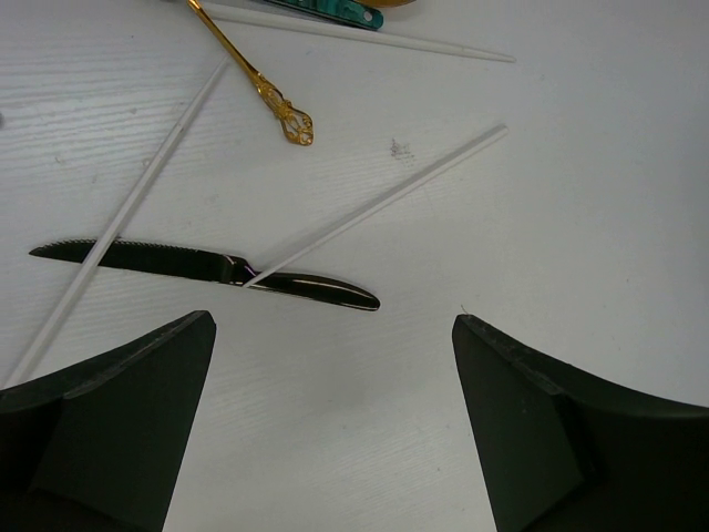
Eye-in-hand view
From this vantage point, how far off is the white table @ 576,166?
Approx. 14.6in.
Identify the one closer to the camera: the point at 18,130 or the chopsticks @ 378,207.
The point at 18,130.
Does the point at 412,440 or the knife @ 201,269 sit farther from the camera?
The point at 412,440.
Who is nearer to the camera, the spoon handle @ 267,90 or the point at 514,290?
The spoon handle @ 267,90.
